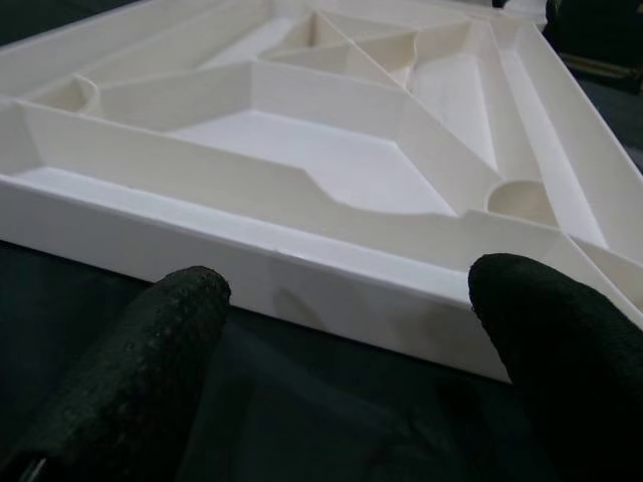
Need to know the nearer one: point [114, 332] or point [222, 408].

Point [114, 332]

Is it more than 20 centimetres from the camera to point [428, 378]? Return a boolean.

False

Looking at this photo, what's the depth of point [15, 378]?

13.1 centimetres

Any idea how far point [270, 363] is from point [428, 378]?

5.9 centimetres

